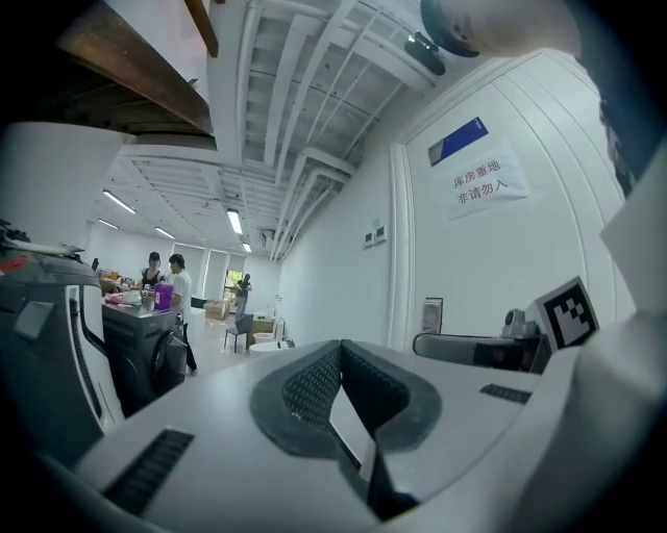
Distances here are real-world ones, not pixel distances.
The Euclidean distance from point (206, 369) to point (226, 307) measures 9.5 ft.
Between point (221, 267) and point (206, 369), the one lying at greater depth is point (221, 267).
The segment joining point (212, 254) and point (198, 300) has a length of 5.0 ft.
The segment joining point (352, 362) and point (256, 275) has a length of 15.1 ft.
The distance between the lens and point (256, 275) is 13.5 ft.
In this image, the depth of point (212, 254) is roughly 12.4 ft.
In camera coordinates, point (198, 300) has a depth of 12.5 ft.
